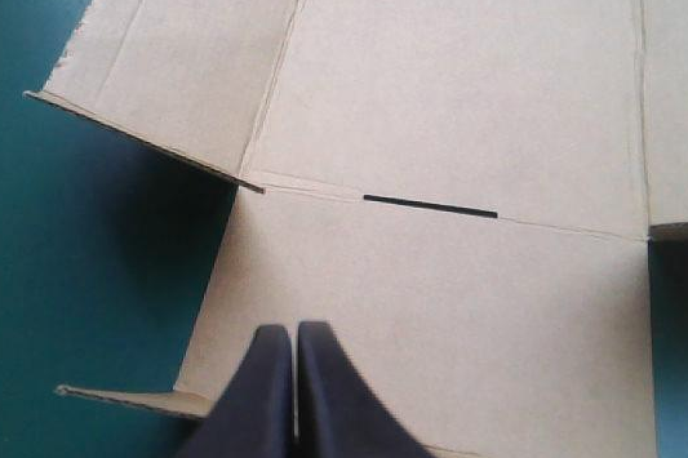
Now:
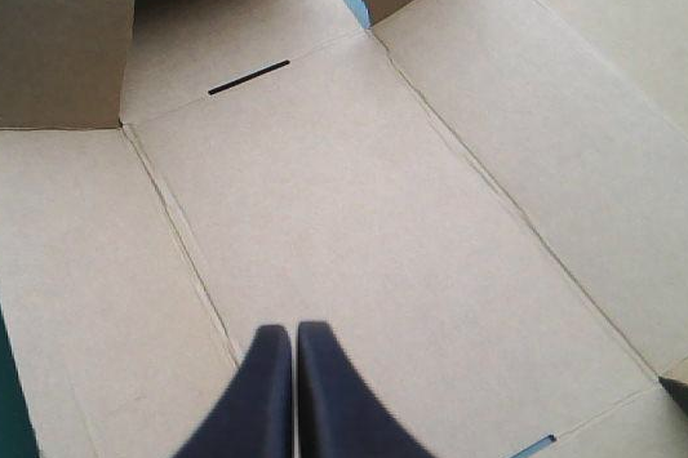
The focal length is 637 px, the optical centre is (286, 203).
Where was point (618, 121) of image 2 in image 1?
out of view
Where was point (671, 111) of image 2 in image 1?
out of view
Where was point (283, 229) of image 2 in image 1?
[318, 204]
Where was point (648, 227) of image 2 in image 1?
out of view
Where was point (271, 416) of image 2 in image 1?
on the gripper
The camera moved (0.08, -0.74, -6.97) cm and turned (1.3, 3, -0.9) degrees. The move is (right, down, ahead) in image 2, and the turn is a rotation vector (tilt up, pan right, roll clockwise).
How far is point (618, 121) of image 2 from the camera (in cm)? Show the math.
Same point in image 1: out of view, so can't triangulate
Depth ≈ 38.3 cm
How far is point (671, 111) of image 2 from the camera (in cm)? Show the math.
Same point in image 1: out of view, so can't triangulate
Depth ≈ 38.5 cm
